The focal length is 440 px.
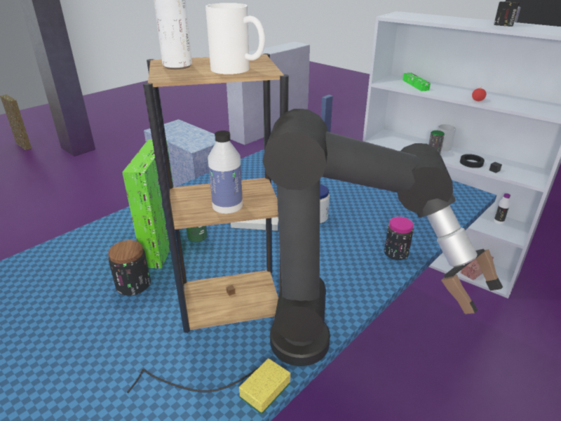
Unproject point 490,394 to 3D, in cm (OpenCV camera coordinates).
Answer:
(84.7, 74.3, 177.5)

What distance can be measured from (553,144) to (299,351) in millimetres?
1748

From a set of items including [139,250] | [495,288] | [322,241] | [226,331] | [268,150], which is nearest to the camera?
[268,150]

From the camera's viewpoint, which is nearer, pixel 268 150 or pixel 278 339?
pixel 268 150

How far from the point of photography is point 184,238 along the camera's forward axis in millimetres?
1334

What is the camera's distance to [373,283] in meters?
1.16

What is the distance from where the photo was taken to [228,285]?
114.3cm

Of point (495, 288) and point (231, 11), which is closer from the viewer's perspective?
point (231, 11)

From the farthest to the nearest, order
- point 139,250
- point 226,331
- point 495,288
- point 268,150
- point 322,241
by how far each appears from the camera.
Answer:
1. point 322,241
2. point 139,250
3. point 226,331
4. point 495,288
5. point 268,150

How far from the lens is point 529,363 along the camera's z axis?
6.254ft

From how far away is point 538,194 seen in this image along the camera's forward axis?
7.084 feet

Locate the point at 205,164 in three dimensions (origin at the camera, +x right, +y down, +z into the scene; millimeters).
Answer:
(-463, -285, 2725)

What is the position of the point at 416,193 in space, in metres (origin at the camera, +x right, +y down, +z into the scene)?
(0.258, -0.033, 0.833)

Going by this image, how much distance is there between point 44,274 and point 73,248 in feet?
0.41

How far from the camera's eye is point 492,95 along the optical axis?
2.04m

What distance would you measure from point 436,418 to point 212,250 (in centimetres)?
112.4

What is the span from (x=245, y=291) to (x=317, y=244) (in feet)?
1.22

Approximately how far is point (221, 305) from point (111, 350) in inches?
10.37

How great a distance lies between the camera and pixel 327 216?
1.40 meters

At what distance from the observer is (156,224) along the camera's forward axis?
1153 mm

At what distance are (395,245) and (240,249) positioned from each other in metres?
0.44

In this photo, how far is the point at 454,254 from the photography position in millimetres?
845
